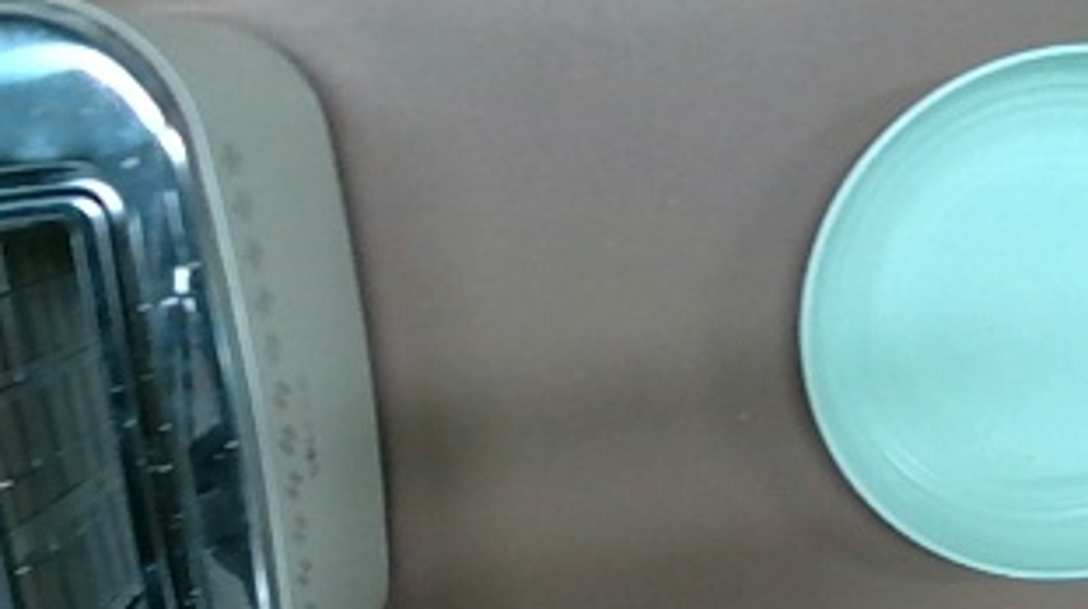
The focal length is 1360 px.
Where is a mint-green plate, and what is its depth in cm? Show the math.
Position in the image: (1068, 309)
Endpoints: (1072, 47), (1072, 579)
Size in pixels = 579 - 47 = 532 px
Physical size ≈ 20.0 cm
Distance = focal length * physical size / size in pixels = 1360 * 20.0 / 532 = 51.1 cm
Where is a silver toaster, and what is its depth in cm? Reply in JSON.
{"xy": [274, 362], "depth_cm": 37.7}
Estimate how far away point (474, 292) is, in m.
0.519
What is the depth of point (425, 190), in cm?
51.0
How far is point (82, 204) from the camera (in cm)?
33.2
